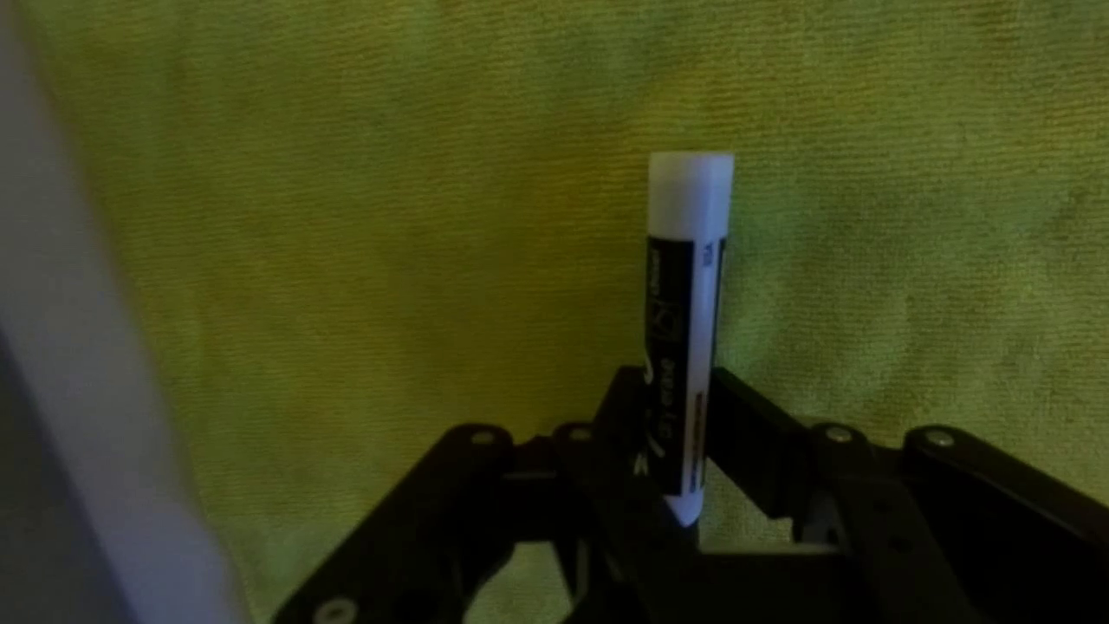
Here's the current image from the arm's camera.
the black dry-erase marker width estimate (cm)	1.7
